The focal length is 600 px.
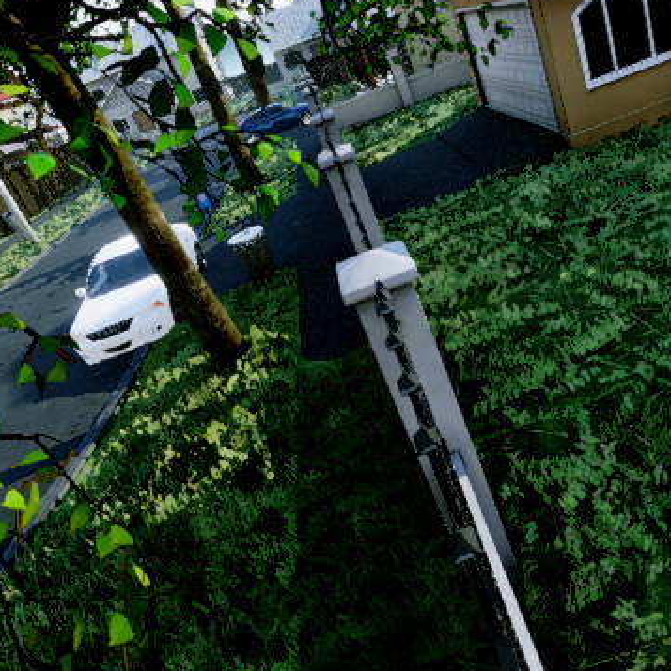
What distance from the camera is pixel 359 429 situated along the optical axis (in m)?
6.67

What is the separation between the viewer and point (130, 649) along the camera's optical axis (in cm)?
504

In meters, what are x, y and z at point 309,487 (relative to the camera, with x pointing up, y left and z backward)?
(-1.39, 0.21, -6.01)

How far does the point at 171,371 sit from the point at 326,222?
5.17m

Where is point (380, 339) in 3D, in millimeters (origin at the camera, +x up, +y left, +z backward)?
(-3, -273, -3468)

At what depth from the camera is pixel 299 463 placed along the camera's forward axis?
646 cm

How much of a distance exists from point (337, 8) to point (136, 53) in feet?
187

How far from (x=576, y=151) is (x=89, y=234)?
18.7 m

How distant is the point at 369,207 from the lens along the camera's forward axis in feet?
22.5

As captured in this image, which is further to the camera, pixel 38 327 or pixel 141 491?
pixel 38 327

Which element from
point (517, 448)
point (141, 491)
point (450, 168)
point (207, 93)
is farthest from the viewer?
point (207, 93)

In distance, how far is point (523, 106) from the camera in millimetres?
12475

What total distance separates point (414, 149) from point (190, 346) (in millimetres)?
8774

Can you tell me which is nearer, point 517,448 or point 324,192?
point 517,448

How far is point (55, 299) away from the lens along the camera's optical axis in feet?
53.7

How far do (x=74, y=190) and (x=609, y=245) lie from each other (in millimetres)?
37003

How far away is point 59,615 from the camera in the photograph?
622 cm

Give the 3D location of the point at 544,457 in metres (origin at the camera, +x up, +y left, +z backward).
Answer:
(-1.02, -1.81, -5.18)

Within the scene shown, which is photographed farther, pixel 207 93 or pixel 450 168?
pixel 207 93

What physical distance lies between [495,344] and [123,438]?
4869mm

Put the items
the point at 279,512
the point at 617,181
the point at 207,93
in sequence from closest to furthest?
the point at 279,512
the point at 617,181
the point at 207,93

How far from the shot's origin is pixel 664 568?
4.05 meters

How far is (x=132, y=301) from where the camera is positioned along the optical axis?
10772mm
